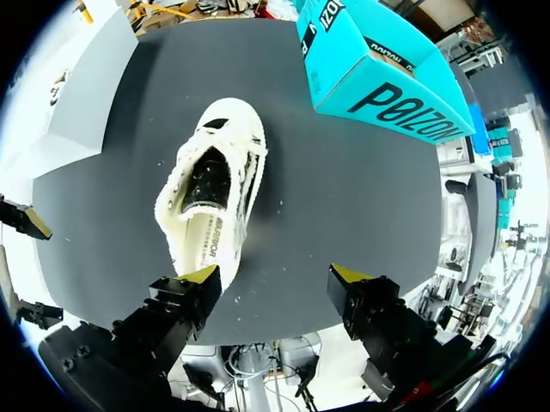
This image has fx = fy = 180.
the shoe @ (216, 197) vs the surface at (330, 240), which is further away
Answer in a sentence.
That would be the surface at (330, 240).
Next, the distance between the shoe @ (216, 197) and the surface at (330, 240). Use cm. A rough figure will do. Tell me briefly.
Estimated: 20 centimetres.
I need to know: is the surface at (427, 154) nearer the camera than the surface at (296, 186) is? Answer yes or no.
no
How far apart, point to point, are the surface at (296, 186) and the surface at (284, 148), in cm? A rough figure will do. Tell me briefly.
About 6 centimetres apart.
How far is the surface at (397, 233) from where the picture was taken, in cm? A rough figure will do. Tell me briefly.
31 centimetres from the camera.
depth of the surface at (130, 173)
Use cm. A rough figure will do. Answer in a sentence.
Its depth is about 21 centimetres.
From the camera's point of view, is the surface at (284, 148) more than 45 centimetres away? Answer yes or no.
no
